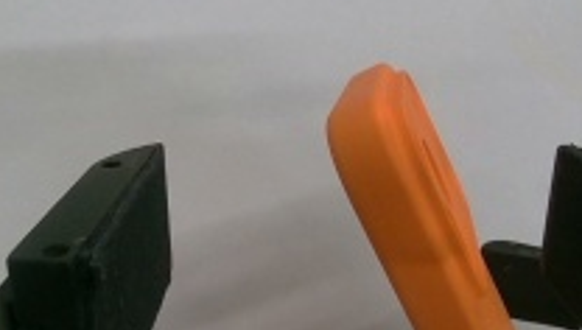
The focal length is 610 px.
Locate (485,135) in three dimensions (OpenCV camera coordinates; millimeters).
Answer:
(102, -15, 317)

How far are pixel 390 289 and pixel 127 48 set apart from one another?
0.14m

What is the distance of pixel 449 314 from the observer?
0.363ft

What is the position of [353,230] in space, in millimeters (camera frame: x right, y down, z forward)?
(26, 27, 247)

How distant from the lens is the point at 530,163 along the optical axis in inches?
12.98

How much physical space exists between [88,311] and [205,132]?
15.8 centimetres

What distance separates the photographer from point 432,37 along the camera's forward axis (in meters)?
0.32

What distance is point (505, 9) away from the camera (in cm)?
37.4

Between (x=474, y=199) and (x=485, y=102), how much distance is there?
0.06 meters

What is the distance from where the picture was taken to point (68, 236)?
0.07 m

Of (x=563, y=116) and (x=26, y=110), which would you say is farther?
(x=563, y=116)

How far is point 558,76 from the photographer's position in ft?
1.25

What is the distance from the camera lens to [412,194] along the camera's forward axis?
0.11 m

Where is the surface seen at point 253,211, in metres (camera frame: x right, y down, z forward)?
(-0.014, 0.017, 0.225)

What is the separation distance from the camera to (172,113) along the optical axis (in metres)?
0.22

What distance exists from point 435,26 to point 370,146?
0.791 ft

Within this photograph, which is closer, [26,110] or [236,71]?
[26,110]

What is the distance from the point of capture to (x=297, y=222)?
0.23 metres

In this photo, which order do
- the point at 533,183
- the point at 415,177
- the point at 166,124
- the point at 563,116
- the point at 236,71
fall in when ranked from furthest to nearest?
the point at 563,116 > the point at 533,183 > the point at 236,71 > the point at 166,124 > the point at 415,177

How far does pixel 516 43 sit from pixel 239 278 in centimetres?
24.7

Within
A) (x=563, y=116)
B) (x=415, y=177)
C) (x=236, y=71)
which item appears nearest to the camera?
(x=415, y=177)

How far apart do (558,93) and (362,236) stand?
198mm
